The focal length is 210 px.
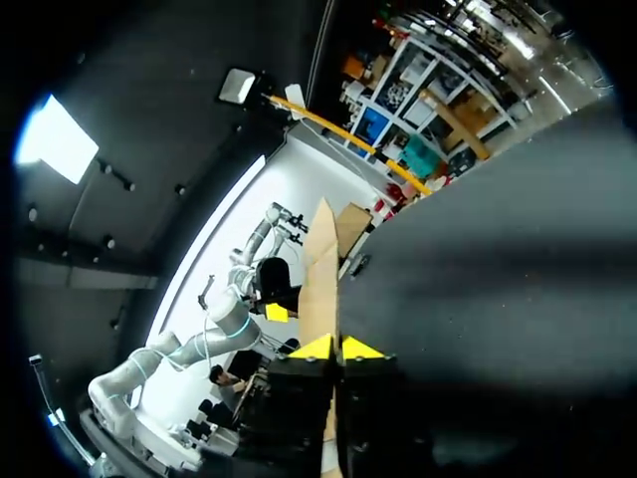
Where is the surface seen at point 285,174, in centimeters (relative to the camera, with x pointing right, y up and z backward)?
(-83.4, 140.5, -337.9)

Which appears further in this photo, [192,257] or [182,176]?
[192,257]

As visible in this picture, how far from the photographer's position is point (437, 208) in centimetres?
39.9

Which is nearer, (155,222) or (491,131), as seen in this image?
(491,131)

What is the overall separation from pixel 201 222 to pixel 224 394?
8.977 ft

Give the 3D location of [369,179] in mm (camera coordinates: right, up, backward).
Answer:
(643, 1326, -3452)

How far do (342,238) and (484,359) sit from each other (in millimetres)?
1291

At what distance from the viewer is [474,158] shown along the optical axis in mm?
1792

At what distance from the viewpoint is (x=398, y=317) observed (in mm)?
301

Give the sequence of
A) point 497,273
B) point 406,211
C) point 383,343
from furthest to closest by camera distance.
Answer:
1. point 406,211
2. point 383,343
3. point 497,273

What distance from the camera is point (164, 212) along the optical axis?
7.820ft

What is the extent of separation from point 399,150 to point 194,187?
3.159m

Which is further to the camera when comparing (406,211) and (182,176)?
(182,176)

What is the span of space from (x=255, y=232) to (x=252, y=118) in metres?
2.791

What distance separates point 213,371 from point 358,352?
274.0cm

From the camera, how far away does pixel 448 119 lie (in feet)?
5.174

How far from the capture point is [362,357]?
0.087 metres

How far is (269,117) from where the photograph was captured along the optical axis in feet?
9.768

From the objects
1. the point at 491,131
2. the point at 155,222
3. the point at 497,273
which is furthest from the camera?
the point at 155,222

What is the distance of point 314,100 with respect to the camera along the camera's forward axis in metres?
2.933

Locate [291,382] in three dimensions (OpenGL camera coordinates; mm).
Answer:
(-15, -47, -65)

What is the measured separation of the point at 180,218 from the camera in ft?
8.970

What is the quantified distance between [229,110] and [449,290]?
11.485 ft
